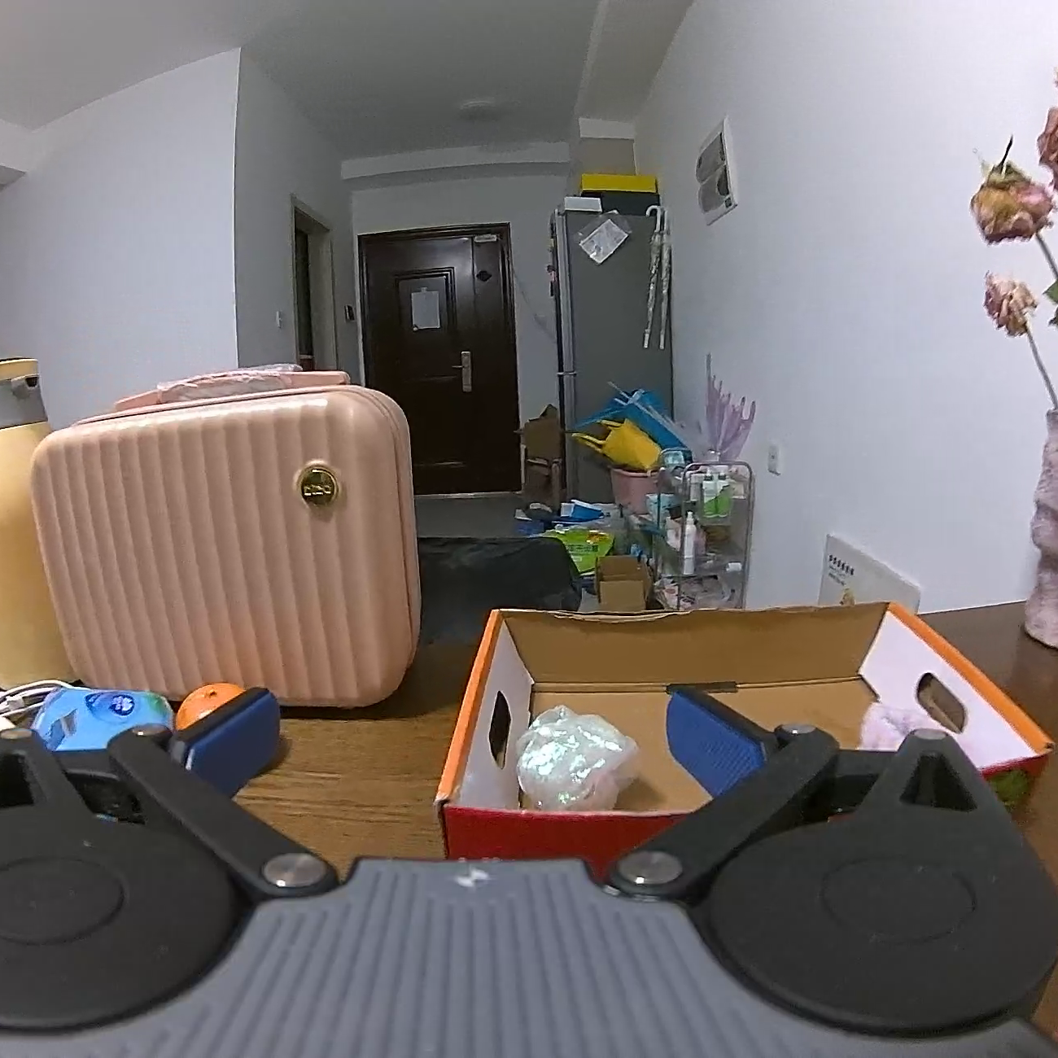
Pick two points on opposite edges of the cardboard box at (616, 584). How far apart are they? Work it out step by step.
Real span ≈ 19.1 cm
Endpoints: (596, 584), (649, 584)
Span in pixels = 649 - 596 = 53 px
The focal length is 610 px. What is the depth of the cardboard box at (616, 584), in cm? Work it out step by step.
Distance from the camera = focal length * real span / span in pixels = 610 * 19.1 / 53 = 219.8 cm
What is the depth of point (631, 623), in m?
0.444
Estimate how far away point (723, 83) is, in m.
1.558
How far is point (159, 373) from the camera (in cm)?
244.7
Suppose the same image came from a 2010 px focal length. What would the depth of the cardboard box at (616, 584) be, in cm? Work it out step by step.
Distance from the camera = focal length * real span / span in pixels = 2010 * 19.1 / 53 = 724.4 cm
